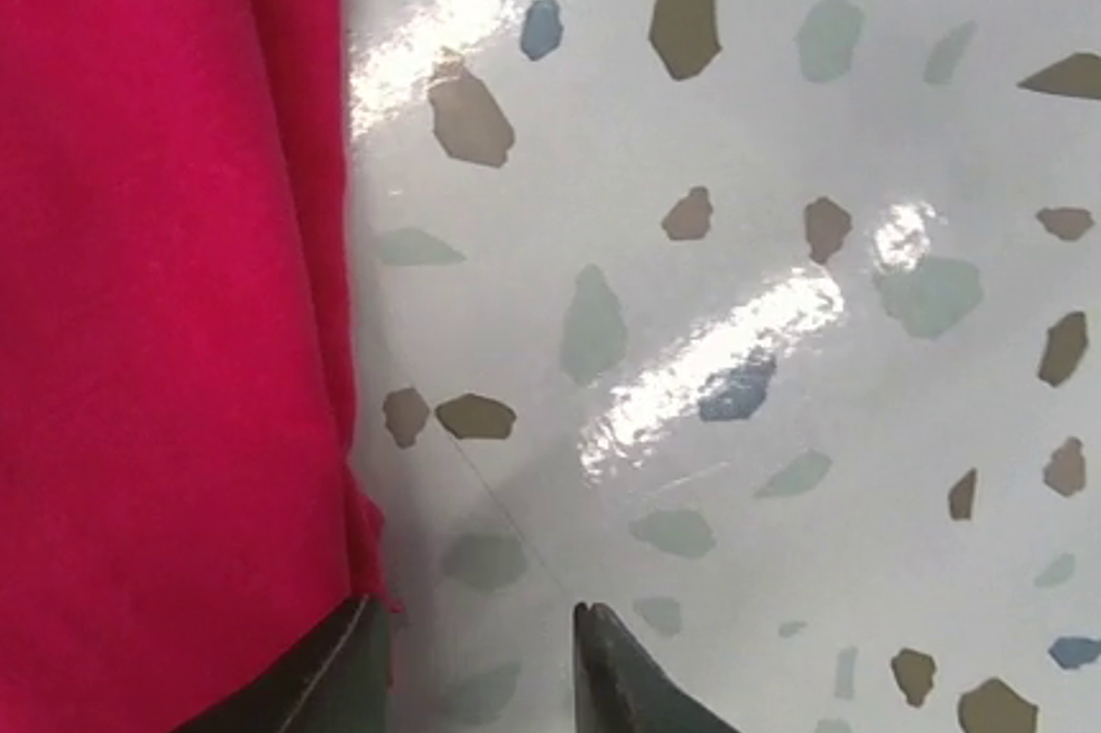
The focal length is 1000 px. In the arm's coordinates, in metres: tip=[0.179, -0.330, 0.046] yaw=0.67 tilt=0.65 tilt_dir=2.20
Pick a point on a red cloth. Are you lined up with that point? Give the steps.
Red cloth: at (31, 499)
Spot straight below the gripper: (478, 553)
Offset right in the image ≈ -0.070 m
Offset up in the image ≈ 0.016 m
Image right, in the arm's axes = (cos(yaw), sin(yaw)) = (cos(0.67), sin(0.67)) = (0.784, 0.621)
Image up, in the arm's axes = (-sin(yaw), cos(yaw)) = (-0.621, 0.784)
Move = offset right · image right + offset up · image up = -0.070 · (0.784, 0.621) + 0.016 · (-0.621, 0.784) = (-0.065, -0.031) m
Target = tip + move = (0.179, -0.330) + (-0.065, -0.031) = (0.114, -0.361) m
Length of the move = √((-0.065)² + (-0.031)²) = 0.072 m
Lined up (within 0.02 m)? 0.072 ≥ 0.02, so no
